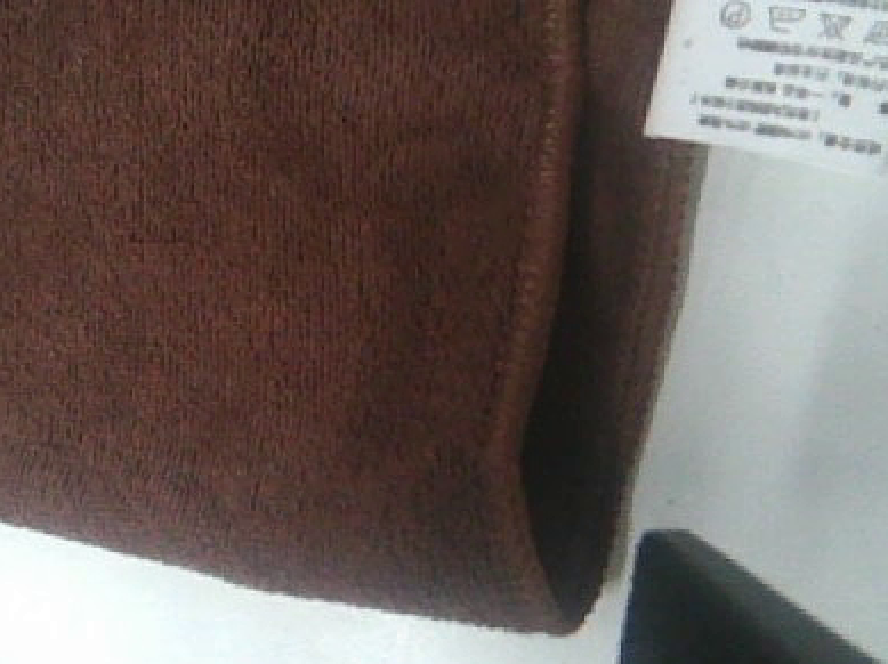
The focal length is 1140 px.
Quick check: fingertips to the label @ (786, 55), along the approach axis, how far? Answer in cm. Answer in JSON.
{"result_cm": 0.9}
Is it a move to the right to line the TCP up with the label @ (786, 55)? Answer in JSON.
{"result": true}
